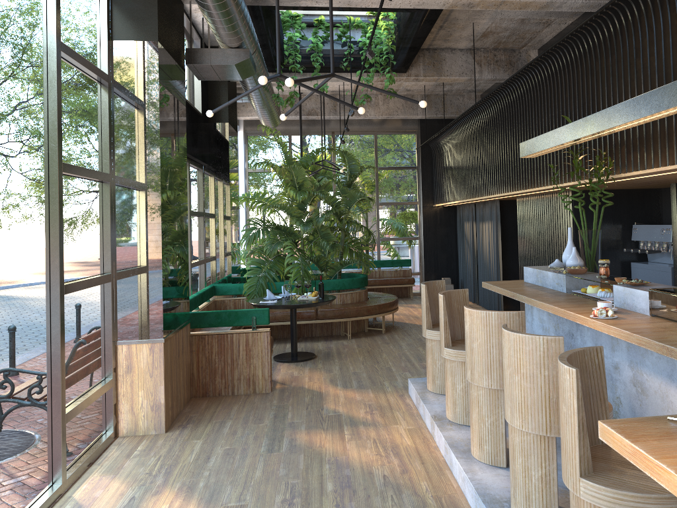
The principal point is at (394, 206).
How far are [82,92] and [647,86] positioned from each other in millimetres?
4441

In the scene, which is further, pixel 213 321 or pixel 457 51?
pixel 457 51

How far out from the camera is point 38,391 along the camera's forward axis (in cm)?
361

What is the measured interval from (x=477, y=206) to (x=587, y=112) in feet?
19.4

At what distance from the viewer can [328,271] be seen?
31.3 feet

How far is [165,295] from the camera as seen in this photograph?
4.98 meters

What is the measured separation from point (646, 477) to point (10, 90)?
12.3 feet

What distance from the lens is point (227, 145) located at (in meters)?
8.89

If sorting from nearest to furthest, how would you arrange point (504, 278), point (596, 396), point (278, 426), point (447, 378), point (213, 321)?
point (596, 396)
point (447, 378)
point (278, 426)
point (213, 321)
point (504, 278)

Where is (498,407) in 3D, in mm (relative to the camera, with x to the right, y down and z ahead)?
(649, 1252, 3662)

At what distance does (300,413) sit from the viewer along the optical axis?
5262 mm

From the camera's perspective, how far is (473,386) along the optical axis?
3805 millimetres

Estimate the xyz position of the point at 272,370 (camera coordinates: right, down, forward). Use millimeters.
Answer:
(-1419, 1911, 6856)

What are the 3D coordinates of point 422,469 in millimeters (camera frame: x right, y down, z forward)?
(196, 1789, 4005)

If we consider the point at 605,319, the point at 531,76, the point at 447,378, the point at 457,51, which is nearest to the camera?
the point at 605,319

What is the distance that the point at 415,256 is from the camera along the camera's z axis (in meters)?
13.5

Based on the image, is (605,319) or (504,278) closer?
(605,319)

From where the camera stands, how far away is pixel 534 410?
9.40 feet

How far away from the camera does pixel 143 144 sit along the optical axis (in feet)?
16.1

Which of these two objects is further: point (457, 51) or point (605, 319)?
point (457, 51)

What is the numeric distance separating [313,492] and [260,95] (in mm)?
5781

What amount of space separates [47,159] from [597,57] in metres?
4.70

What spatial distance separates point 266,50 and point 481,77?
3505mm
